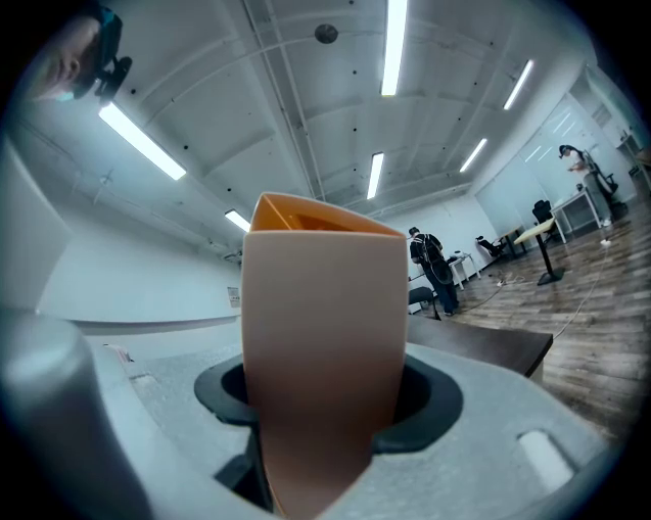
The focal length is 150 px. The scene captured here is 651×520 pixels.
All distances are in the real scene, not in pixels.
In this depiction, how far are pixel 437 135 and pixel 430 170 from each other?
1410mm

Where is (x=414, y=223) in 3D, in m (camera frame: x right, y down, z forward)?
(2.755, -1.145, 4.361)

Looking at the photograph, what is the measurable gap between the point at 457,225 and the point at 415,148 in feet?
9.05

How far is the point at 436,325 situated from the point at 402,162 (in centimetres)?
462.2

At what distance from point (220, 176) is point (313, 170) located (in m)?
1.82

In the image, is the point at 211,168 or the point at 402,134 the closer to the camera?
the point at 211,168

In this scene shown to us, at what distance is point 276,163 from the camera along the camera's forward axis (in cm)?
253.1

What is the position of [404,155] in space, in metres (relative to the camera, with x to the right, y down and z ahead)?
(2.108, -2.801, 3.443)

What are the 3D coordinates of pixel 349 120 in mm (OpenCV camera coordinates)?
(424, -2526, 2221)

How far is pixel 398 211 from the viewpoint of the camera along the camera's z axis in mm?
4533

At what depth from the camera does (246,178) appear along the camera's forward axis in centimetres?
251.5

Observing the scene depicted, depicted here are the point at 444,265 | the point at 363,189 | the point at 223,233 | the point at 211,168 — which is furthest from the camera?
the point at 363,189

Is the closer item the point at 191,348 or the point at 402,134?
the point at 191,348

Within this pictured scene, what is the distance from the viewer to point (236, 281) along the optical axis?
413.0 centimetres

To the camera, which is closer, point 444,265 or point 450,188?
point 444,265

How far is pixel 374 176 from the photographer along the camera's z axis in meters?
2.68

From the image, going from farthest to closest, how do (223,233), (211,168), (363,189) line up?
(363,189)
(223,233)
(211,168)

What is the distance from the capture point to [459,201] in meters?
4.19

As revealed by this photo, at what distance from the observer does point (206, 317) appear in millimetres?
2687

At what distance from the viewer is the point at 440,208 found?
429.5 centimetres

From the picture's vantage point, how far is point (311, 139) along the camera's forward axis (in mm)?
2401

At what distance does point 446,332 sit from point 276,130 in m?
2.89

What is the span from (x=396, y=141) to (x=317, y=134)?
196.8cm
